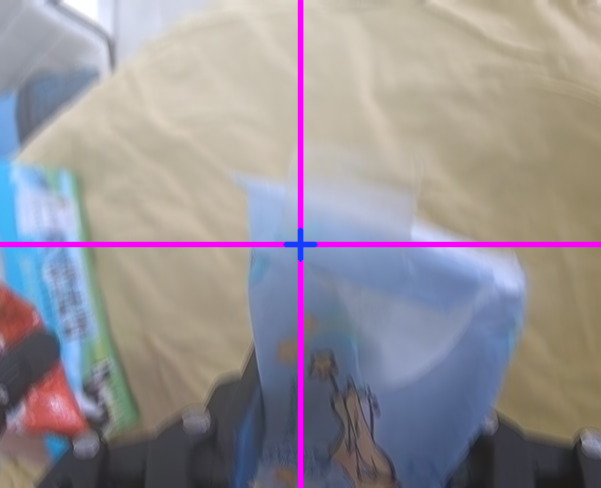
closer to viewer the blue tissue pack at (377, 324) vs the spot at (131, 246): The blue tissue pack at (377, 324).
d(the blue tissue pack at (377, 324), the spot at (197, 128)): 25 centimeters.
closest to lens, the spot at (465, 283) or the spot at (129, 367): The spot at (465, 283).
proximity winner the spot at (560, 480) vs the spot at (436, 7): The spot at (560, 480).
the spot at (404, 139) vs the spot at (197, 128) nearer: The spot at (404, 139).
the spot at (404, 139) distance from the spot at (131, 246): 23 centimeters.
